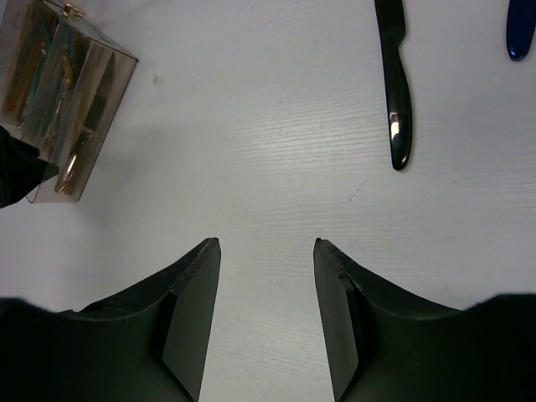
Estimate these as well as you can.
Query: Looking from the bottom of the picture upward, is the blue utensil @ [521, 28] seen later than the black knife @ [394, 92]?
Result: yes
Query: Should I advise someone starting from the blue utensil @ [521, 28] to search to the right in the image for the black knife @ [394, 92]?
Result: no
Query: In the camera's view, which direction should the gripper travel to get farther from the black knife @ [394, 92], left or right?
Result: left
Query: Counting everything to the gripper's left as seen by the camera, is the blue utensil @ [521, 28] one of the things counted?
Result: no
